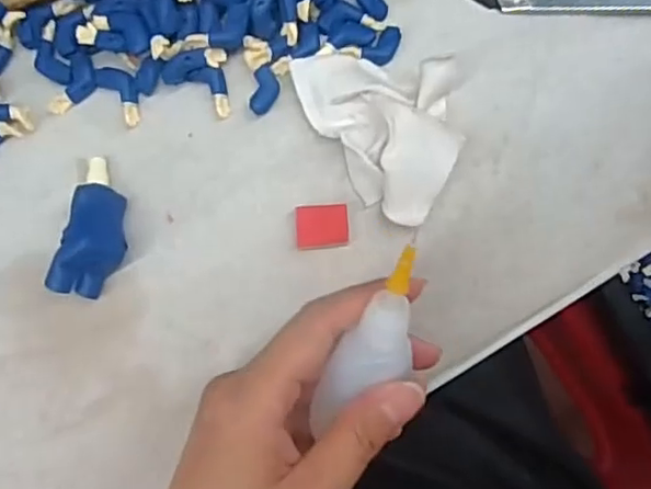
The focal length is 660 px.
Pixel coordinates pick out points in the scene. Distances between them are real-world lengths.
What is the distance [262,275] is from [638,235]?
0.165 metres

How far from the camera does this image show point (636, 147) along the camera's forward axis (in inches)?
11.55

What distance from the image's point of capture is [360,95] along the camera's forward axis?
0.289m

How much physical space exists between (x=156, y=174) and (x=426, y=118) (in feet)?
0.391

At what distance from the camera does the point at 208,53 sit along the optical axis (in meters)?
0.283

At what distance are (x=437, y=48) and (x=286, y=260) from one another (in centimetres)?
11.7

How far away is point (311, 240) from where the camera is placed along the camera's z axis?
0.927ft

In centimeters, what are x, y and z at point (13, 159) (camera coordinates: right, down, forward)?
(-13.5, -3.7, 28.6)

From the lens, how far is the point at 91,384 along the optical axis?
0.280 meters

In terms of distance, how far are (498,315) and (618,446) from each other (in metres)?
0.382

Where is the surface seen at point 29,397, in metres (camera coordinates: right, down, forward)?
(-0.124, 0.064, 0.278)

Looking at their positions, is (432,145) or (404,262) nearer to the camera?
(404,262)

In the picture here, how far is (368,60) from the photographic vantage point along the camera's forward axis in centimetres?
28.9

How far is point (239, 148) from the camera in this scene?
291 millimetres

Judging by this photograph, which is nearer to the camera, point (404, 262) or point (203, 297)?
point (404, 262)

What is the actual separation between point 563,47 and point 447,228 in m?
0.098

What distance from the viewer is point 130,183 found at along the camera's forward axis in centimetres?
28.8

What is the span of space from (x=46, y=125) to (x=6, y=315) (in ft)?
0.273

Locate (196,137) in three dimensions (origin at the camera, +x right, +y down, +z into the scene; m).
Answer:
(-0.056, -0.047, 0.290)

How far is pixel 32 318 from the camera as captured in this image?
28.0 centimetres
